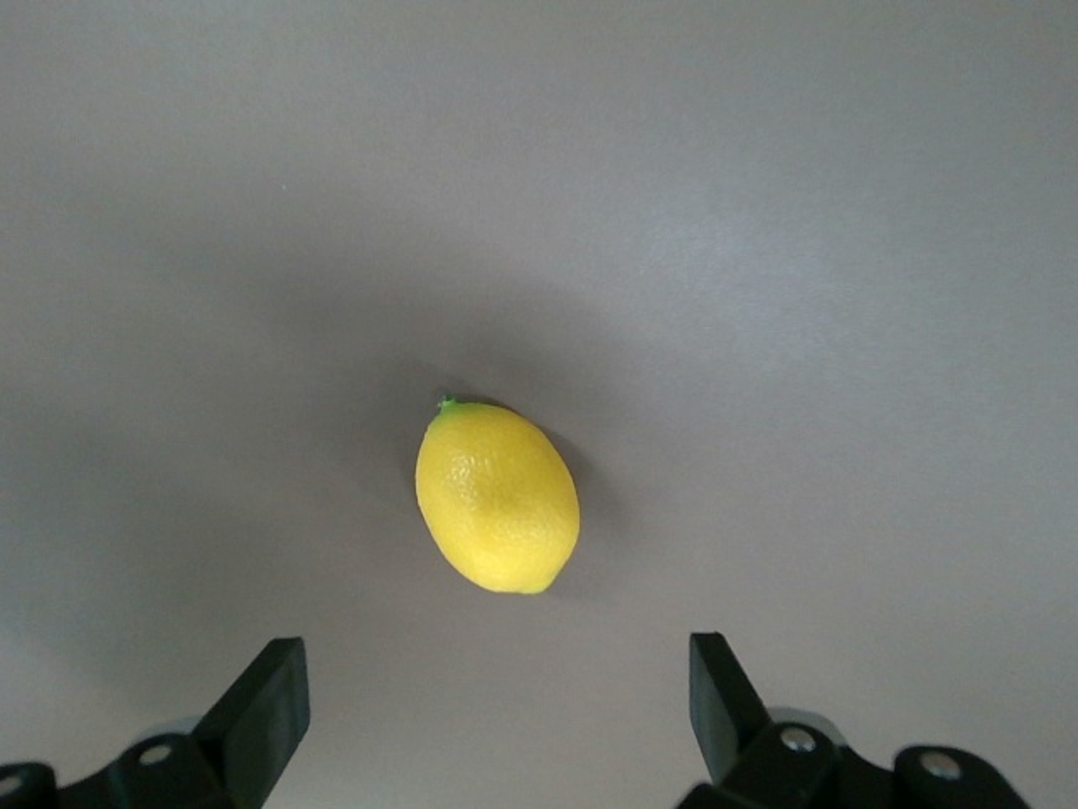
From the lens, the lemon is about twenty-six centimetres away.
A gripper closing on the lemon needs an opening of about eight centimetres.
